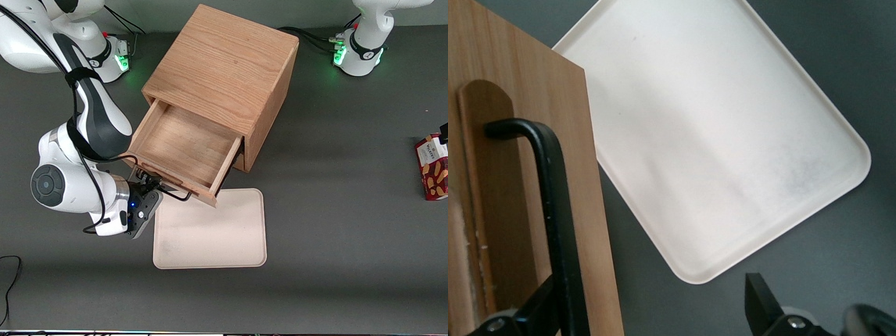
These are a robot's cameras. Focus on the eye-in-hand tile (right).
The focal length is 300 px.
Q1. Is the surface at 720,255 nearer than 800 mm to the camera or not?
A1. yes

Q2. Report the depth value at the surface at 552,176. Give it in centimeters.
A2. Estimated at 13.0 cm.

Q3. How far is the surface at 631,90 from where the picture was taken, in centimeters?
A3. 40.5 cm or so.

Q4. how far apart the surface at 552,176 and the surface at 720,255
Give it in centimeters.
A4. About 29.1 cm, straight-line.

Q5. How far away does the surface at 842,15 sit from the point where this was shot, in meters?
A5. I'd say 0.335 m.

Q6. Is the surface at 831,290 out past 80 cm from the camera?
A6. no

